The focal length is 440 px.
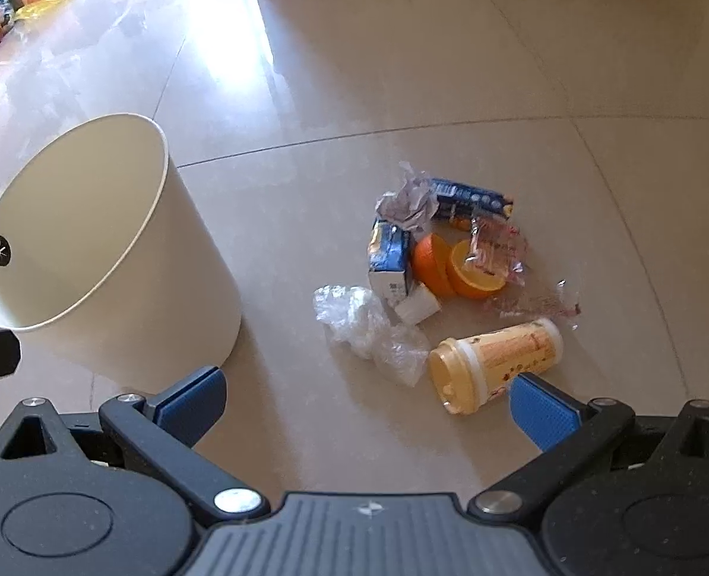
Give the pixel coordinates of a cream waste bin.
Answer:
(106,250)

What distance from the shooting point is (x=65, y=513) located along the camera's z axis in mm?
49

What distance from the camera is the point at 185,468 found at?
68mm

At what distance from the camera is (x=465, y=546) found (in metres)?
0.05

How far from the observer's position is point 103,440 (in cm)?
8.2

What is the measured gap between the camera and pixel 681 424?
6.9 centimetres

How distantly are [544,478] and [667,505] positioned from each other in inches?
0.85

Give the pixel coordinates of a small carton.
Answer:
(389,252)

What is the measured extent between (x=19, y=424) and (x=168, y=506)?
4.6cm

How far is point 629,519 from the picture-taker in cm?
4.7

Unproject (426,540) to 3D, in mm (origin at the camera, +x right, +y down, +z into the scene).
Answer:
(9, 34, 52)

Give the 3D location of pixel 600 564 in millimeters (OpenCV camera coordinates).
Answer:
(30, 35, 41)

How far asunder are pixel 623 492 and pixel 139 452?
8.3cm

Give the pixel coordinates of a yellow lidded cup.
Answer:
(494, 359)

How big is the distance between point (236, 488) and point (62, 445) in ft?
0.12

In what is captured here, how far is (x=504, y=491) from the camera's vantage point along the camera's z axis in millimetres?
61

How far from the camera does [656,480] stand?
54mm
